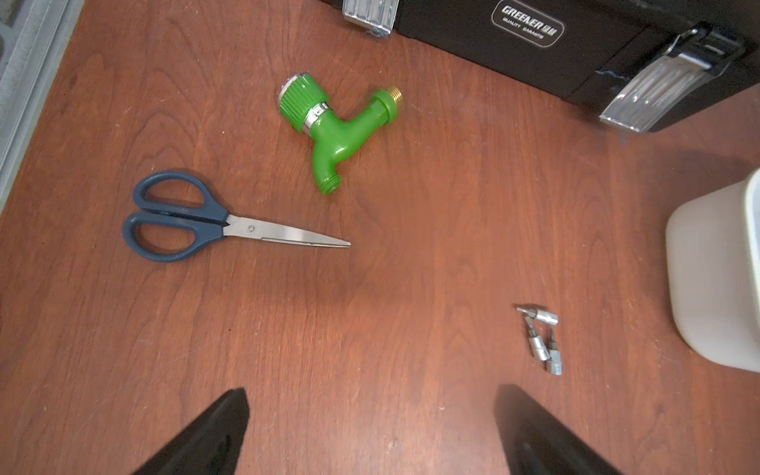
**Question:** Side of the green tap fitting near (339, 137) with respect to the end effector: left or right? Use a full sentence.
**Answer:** The green tap fitting near (339, 137) lies to the gripper's left.

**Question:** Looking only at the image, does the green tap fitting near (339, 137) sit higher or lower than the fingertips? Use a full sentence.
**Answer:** The green tap fitting near (339, 137) is higher in the image.

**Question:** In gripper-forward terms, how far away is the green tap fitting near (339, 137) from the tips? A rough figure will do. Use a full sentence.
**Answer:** In the pointing direction, the distance still to close between the jaws and the green tap fitting near (339, 137) is 7in.

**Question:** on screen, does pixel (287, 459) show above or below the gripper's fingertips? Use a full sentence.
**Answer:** Pixel (287, 459) appears below the gripper's fingertips in the photo.

